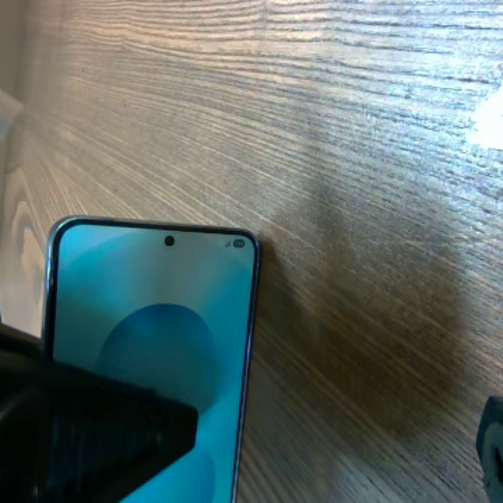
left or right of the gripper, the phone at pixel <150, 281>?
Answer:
Left
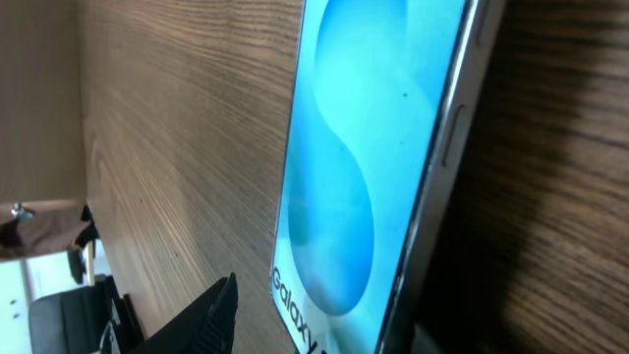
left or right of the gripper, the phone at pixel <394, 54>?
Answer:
Right
